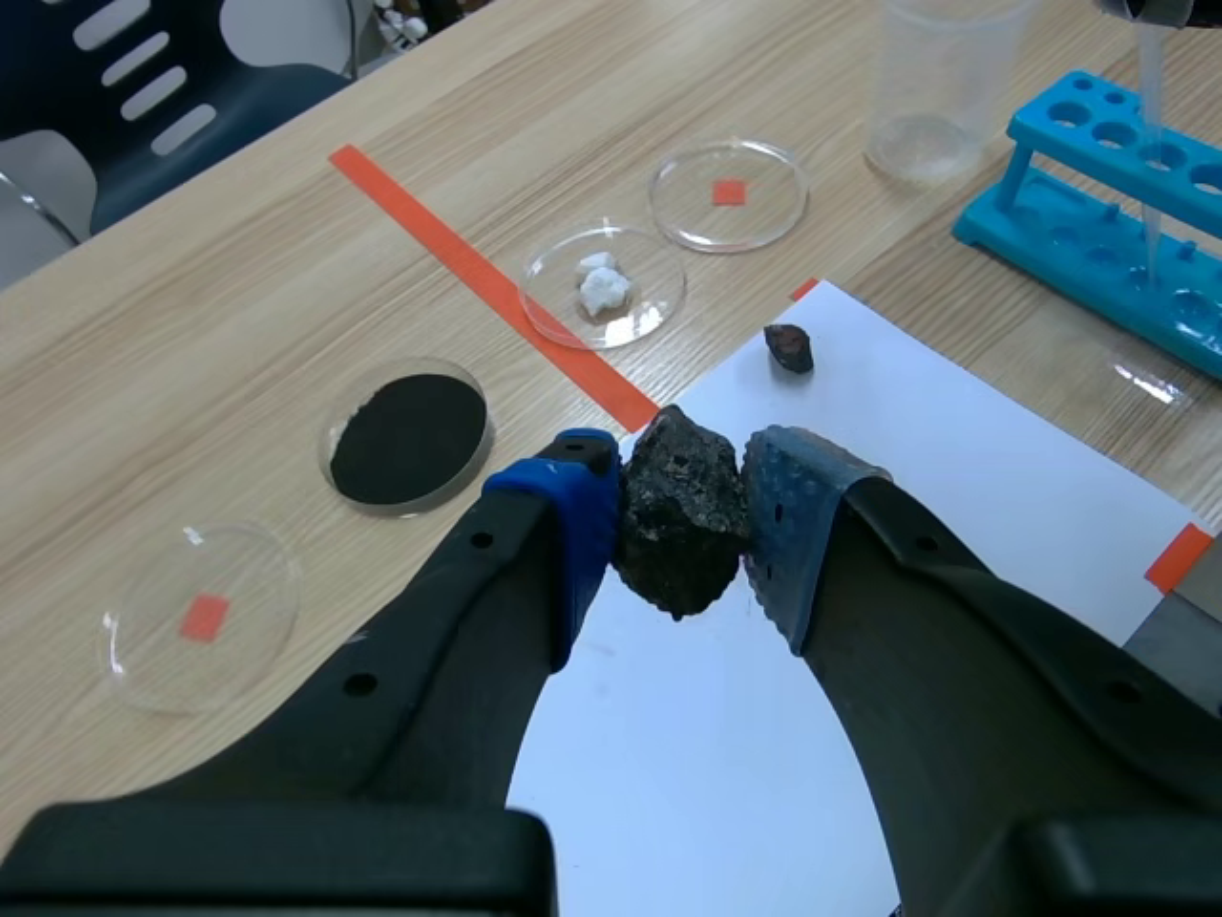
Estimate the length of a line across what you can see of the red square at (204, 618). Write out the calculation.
Physical size ≈ 2.2 cm
Opposite edges: (193, 640), (216, 596)
Apparent size = sqrt((216 - 193)^2 + (640 - 596)^2) = 50 px
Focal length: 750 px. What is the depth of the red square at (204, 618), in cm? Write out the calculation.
Depth = focal length * physical size / apparent size = 750 * 2.2 / 50 = 33.0 cm
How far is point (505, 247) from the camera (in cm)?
44.4
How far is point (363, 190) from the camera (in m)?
0.489
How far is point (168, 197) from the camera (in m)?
0.514
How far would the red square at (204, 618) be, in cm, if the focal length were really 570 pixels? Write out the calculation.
Depth = focal length * physical size / apparent size = 570 * 2.2 / 50 = 25.1 cm
